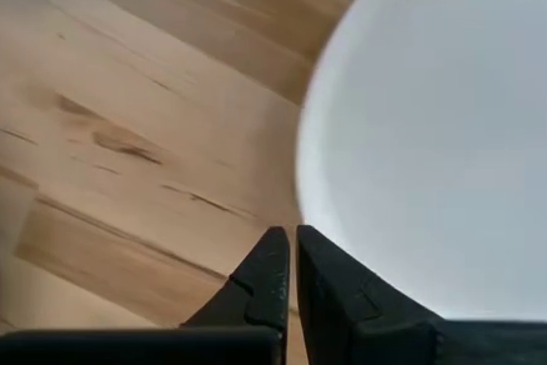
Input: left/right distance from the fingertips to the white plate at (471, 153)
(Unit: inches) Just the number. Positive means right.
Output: 3.1
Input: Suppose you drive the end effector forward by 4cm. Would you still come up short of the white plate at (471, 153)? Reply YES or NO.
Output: YES
